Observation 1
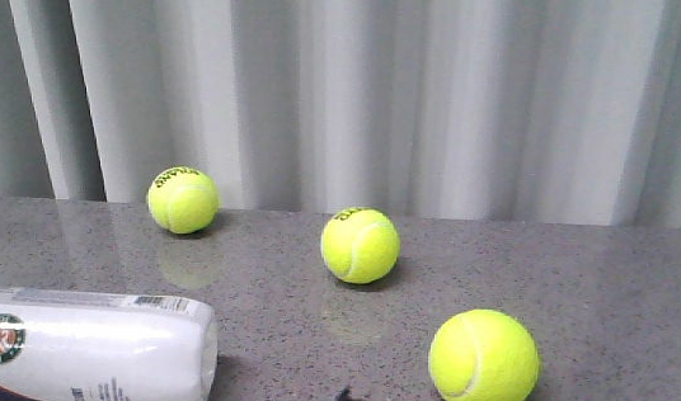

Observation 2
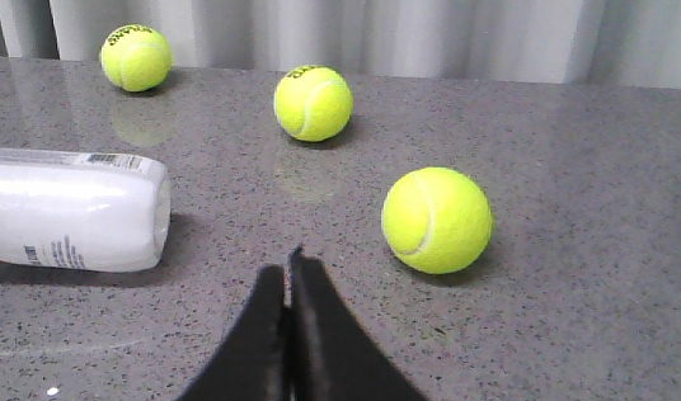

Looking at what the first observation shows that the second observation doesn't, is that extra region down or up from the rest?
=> up
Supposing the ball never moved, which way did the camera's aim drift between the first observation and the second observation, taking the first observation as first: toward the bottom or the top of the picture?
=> the bottom
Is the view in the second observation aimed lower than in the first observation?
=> yes
